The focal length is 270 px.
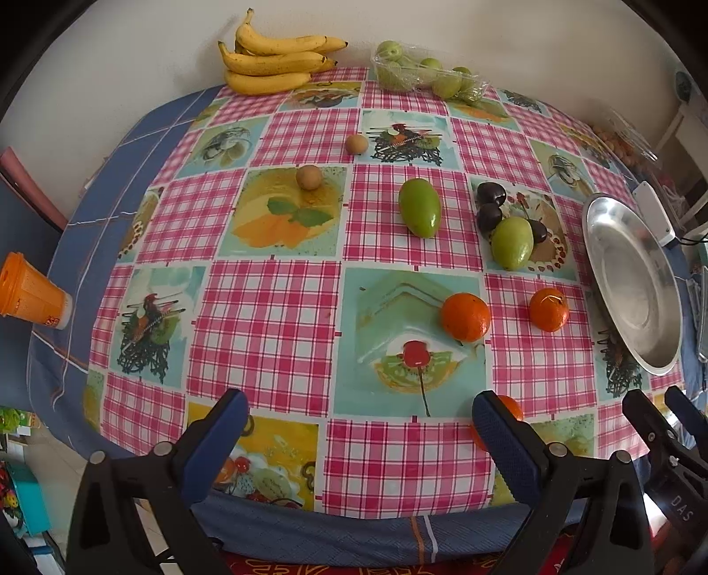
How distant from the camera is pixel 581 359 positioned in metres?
0.19

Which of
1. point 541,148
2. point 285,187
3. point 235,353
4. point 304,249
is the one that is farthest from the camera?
point 541,148

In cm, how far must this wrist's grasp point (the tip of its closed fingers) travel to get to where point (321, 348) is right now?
7.5

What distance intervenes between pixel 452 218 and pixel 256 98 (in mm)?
397

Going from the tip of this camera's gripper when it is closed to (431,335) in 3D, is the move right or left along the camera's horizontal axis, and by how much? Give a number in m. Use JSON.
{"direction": "right", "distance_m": 0.055}

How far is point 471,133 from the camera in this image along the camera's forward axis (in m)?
0.28

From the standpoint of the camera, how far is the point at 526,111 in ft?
1.07

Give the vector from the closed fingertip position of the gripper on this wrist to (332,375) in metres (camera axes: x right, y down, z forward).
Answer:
(-0.019, 0.012, 0.063)

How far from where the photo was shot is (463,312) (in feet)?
0.58

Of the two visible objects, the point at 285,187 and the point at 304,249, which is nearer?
the point at 304,249

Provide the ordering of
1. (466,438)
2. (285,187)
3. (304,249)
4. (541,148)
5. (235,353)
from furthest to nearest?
(541,148) > (285,187) > (304,249) > (235,353) > (466,438)

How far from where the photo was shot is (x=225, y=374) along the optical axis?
0.19 meters

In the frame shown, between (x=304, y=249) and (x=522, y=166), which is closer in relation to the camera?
(x=304, y=249)

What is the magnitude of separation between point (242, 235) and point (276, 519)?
0.799 feet

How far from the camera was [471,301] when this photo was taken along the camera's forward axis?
18.0 centimetres

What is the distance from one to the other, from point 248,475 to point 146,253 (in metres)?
0.26

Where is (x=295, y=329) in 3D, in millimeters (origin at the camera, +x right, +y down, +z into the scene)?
(-49, 14, 205)

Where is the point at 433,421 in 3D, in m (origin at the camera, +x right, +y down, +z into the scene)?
(0.054, 0.079, 0.180)

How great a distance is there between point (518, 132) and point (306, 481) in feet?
1.63

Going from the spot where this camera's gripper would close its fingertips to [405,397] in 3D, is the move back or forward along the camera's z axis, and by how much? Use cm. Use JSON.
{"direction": "forward", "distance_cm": 5.6}

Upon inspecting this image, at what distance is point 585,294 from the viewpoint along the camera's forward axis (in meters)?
0.21

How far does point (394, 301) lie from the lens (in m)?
0.21

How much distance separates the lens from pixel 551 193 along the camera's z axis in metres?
0.25

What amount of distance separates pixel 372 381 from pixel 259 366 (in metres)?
0.09

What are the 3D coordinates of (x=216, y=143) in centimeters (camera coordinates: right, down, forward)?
(-20.3, -23.9, 29.2)

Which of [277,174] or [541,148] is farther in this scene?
[541,148]
